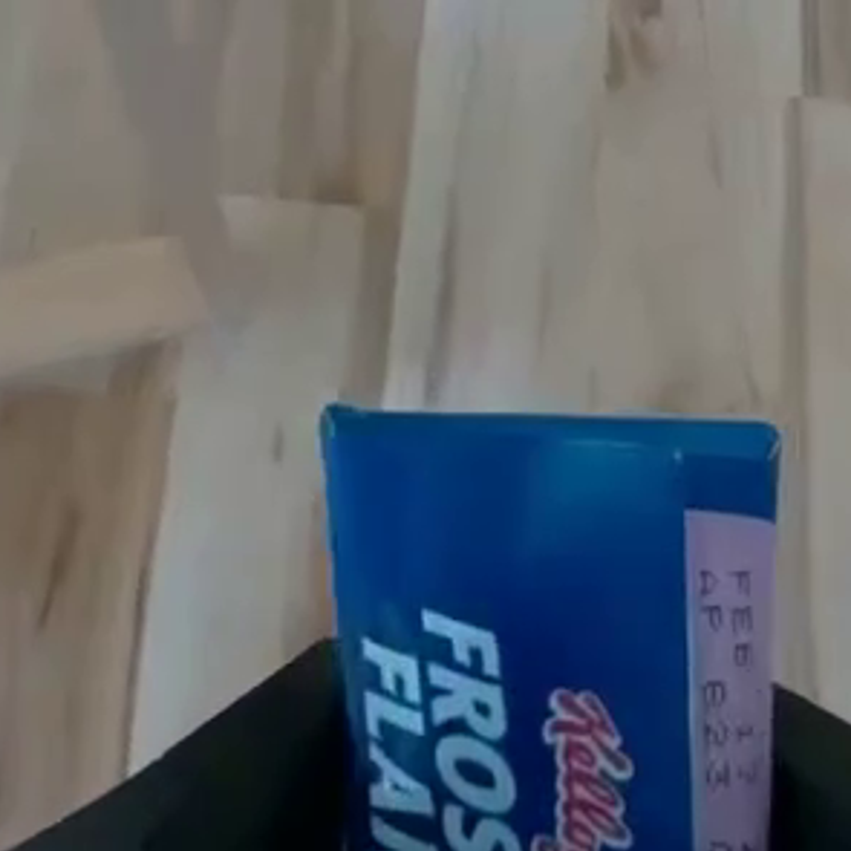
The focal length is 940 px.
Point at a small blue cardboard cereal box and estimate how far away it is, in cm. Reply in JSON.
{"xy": [555, 543], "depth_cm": 7.3}
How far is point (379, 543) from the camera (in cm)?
7.7
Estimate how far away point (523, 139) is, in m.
0.214
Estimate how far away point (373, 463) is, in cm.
7.6
